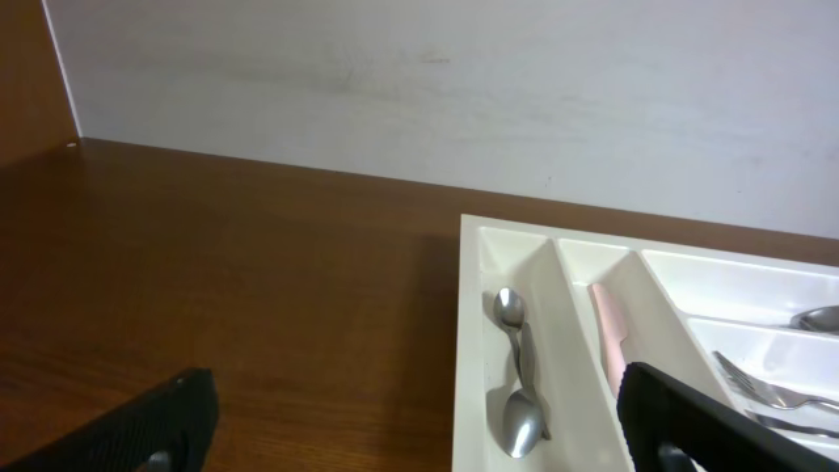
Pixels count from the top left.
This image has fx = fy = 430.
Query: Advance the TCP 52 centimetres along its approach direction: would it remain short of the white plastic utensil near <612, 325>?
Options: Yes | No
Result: No
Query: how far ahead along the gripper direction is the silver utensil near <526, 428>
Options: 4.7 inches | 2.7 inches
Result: 4.7 inches
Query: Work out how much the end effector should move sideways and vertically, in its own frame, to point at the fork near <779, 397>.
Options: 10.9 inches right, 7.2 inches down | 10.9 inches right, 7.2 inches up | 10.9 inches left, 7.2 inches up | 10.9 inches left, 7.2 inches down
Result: 10.9 inches right, 7.2 inches down
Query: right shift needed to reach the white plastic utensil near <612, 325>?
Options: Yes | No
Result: Yes
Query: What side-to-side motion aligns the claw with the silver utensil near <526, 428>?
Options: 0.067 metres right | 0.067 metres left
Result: 0.067 metres right
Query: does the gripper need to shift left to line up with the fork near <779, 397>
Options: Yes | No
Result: No
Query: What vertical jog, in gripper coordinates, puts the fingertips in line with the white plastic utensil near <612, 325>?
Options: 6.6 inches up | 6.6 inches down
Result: 6.6 inches down
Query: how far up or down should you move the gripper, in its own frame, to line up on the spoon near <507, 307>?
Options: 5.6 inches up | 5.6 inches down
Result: 5.6 inches down
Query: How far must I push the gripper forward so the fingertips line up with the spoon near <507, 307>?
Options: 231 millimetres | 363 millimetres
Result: 231 millimetres
